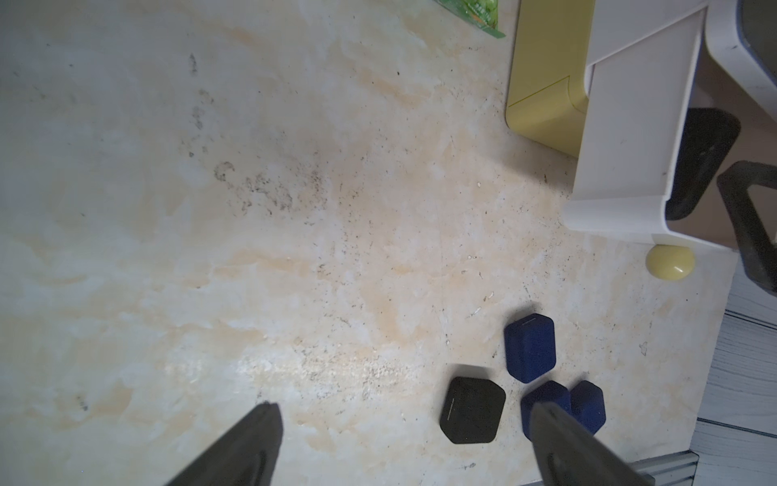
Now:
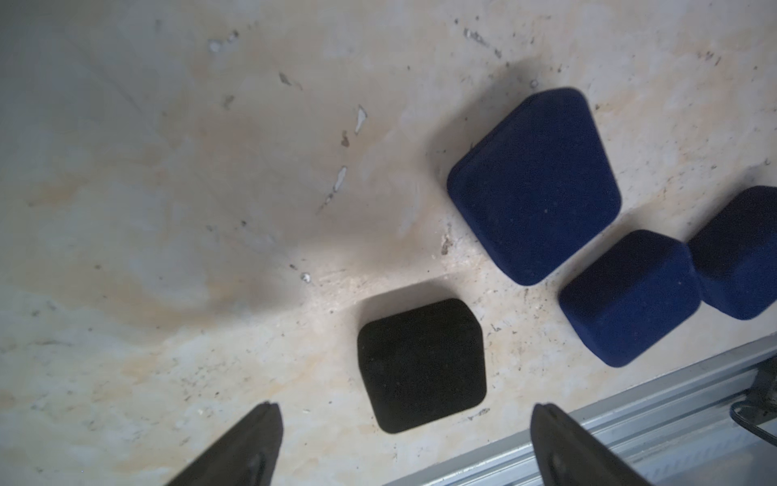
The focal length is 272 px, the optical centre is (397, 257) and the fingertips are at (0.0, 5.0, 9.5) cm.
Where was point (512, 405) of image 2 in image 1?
[485, 467]
